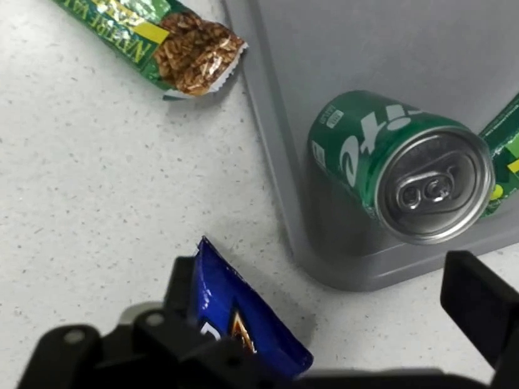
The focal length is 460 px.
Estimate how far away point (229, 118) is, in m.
0.280
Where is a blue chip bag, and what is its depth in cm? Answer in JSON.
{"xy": [228, 311], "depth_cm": 28.7}
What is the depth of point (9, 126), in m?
0.264
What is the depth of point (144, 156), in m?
0.281
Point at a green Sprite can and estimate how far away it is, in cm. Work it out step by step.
Position in the image: (407, 158)
Edge pixels: (364, 208), (440, 116)
Span in pixels = √((440 - 364)² + (208 - 116)²) = 119 px
Actual span ≈ 5.0 cm
Distance from the camera = focal length · actual span / span in pixels = 460 · 5.0 / 119 = 19.3 cm
